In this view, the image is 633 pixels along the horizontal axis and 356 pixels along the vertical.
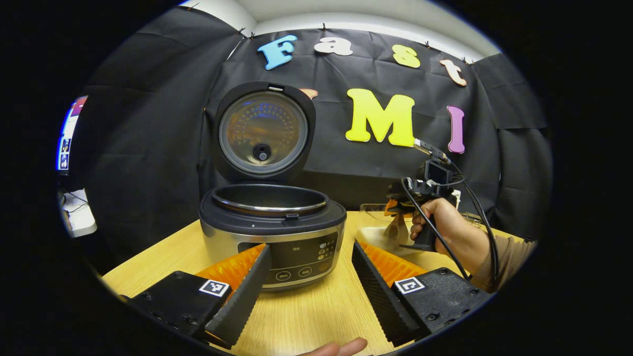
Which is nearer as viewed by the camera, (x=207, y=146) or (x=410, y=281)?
(x=410, y=281)

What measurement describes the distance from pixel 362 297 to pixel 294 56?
1.080m

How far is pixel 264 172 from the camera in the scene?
12.95 inches

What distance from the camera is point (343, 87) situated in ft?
2.084

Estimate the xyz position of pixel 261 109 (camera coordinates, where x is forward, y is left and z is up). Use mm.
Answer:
(286, 108, 152)

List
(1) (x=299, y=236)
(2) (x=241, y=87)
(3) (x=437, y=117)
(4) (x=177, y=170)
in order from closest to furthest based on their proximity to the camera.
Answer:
(1) (x=299, y=236) → (2) (x=241, y=87) → (4) (x=177, y=170) → (3) (x=437, y=117)

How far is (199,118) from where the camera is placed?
60.3cm

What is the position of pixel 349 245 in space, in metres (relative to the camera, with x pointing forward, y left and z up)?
(0.369, -0.082, -0.189)

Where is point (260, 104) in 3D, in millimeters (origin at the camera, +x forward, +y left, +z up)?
(279, 107, 163)

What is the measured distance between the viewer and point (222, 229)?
0.130 m

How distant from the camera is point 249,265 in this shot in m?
0.098

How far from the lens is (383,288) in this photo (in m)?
0.066

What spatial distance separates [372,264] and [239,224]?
0.396 ft

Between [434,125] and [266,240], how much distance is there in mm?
843

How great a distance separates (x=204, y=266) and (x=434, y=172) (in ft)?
1.425

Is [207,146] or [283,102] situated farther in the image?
[207,146]

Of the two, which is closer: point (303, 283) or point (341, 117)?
point (303, 283)

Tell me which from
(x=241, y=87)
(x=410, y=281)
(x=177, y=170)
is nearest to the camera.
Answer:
(x=410, y=281)

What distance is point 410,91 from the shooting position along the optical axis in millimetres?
601

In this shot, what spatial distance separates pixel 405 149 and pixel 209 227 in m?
0.724

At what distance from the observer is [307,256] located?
16.5 centimetres

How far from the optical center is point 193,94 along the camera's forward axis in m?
0.534

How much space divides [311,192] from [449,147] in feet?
2.480
